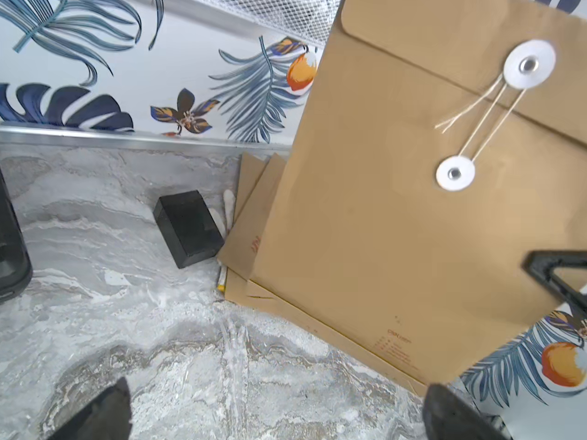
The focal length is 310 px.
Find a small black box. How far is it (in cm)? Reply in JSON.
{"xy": [184, 219], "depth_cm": 47.8}
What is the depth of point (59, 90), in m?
0.450
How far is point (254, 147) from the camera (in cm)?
71.8
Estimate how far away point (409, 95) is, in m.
0.219
